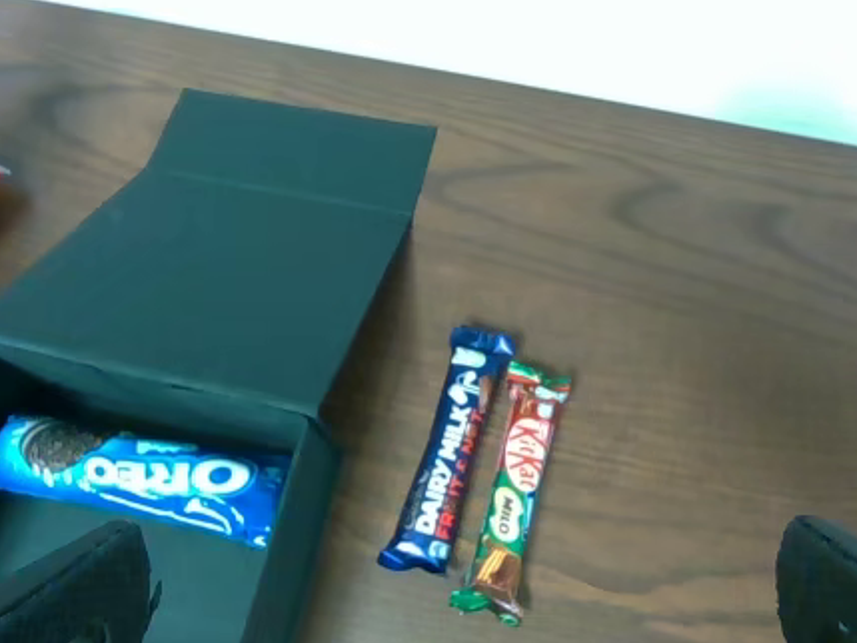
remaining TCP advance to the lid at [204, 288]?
About 277 millimetres.
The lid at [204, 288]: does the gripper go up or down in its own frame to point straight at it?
Down.
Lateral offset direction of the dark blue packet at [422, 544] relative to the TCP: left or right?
Left.
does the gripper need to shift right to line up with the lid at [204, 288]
No.
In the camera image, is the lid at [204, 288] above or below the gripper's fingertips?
Above.
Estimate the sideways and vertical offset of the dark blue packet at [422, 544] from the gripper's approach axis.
Left by 18 millimetres; down by 179 millimetres.
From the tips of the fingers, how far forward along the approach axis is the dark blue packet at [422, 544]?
About 199 millimetres.
